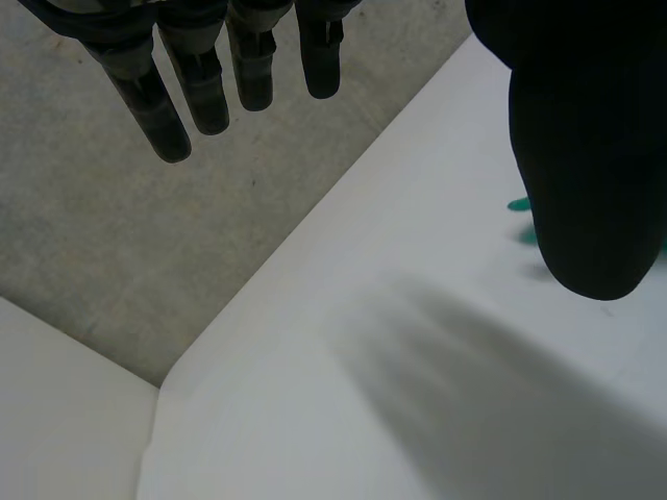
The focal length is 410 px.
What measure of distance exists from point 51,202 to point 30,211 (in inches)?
1.17

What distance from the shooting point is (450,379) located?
25.3 centimetres

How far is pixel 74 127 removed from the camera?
55.5 centimetres

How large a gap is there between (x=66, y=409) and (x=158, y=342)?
0.18 m

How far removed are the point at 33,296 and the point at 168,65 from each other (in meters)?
0.39

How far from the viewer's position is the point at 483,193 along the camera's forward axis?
1.178ft

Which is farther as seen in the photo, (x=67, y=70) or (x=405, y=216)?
(x=67, y=70)

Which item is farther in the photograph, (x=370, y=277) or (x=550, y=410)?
(x=370, y=277)

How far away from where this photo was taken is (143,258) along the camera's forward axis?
2.050 ft

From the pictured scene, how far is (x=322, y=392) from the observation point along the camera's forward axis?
13.19 inches

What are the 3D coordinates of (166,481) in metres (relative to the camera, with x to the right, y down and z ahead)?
(-0.175, 0.238, 0.423)

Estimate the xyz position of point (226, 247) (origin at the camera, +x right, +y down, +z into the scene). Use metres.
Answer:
(-0.174, -0.010, 0.660)

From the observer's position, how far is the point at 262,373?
17.03 inches

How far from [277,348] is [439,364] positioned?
22.3 cm

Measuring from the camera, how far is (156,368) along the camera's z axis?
2.200ft

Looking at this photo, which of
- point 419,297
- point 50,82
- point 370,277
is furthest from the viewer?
point 50,82

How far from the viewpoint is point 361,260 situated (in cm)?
43.9

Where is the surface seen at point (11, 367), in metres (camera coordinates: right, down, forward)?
(-0.387, 0.136, 0.486)

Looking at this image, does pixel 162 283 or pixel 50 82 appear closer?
pixel 50 82

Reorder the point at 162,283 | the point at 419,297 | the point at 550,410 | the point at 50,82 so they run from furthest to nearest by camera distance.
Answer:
the point at 162,283, the point at 50,82, the point at 419,297, the point at 550,410

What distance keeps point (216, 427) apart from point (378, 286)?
0.23 m

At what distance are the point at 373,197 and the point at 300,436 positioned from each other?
1.021 feet

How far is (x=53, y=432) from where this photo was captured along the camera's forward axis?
1.486ft
